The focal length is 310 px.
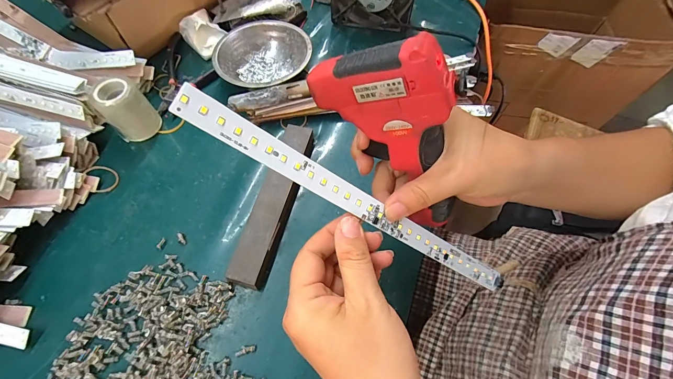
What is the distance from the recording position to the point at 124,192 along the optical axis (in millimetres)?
362

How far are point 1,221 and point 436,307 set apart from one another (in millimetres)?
480

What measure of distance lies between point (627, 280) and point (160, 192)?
1.399ft

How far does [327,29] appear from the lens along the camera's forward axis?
49.6cm

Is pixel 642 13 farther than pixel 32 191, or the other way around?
pixel 642 13

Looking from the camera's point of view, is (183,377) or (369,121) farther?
(183,377)

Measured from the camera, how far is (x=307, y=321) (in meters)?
0.178

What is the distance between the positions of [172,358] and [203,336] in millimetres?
28

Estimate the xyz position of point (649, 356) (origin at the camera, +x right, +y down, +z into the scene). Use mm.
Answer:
(177, 94, 178)

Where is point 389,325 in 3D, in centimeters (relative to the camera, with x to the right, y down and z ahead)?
(3.0, 7.8, 17.9)

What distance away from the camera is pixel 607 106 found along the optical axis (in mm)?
938

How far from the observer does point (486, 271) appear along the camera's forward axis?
0.895 feet

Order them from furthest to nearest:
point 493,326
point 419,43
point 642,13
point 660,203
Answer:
point 642,13 > point 493,326 > point 660,203 > point 419,43

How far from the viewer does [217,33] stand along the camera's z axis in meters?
0.467

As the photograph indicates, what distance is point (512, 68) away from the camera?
866mm

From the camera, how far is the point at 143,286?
1.012 feet

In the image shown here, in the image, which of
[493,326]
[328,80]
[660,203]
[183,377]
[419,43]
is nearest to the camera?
[419,43]

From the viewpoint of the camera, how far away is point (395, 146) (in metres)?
0.219

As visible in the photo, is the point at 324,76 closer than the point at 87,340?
Yes

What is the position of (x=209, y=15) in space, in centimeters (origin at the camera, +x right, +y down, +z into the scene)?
(-19.5, -26.6, 48.2)

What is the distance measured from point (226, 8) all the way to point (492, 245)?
526mm

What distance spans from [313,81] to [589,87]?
3.335 ft
